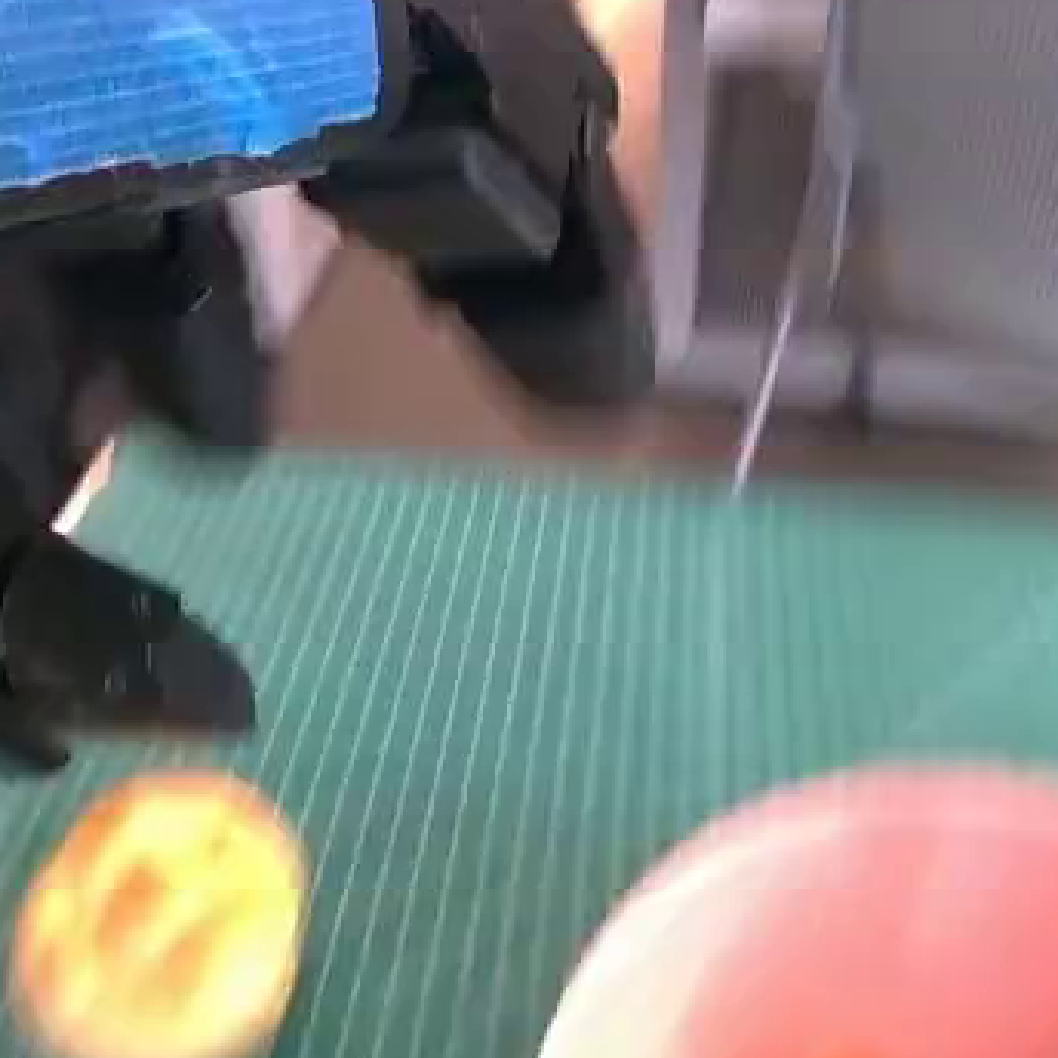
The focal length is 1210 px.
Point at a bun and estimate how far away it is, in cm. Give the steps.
Position in the image: (161, 930)
Edges: (16, 927), (306, 927)
Size in pixels = 306 - 16 = 290 px
Actual size ≈ 7.8 cm
Distance from the camera = focal length × actual size / size in pixels = 1210 × 7.8 / 290 = 32.5 cm
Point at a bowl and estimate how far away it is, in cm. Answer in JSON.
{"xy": [973, 902], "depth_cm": 26.7}
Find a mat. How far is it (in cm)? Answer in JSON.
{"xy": [604, 625], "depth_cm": 43.6}
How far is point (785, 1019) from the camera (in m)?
0.278
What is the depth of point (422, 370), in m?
1.730
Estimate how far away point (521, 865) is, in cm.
36.1
